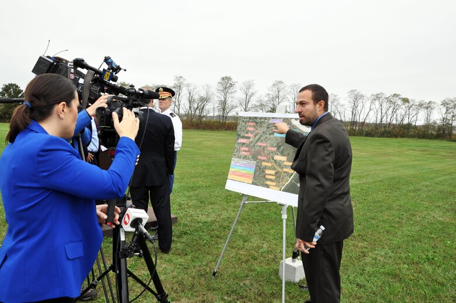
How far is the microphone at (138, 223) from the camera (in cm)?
226.2
